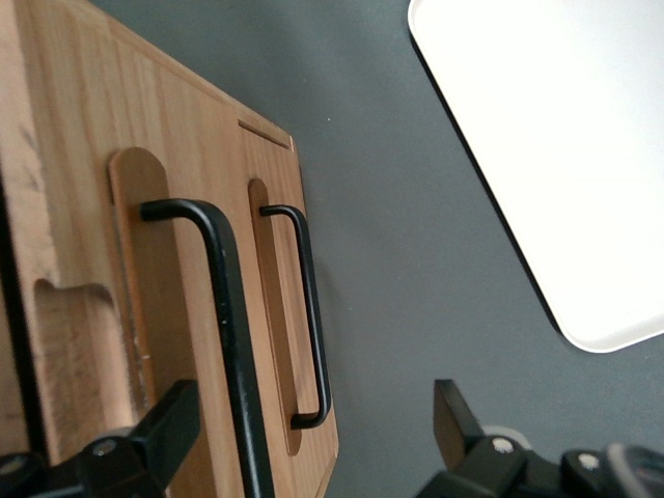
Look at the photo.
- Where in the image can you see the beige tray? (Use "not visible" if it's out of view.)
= [549, 136]
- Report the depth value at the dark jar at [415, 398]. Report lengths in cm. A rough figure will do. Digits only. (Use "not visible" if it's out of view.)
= not visible
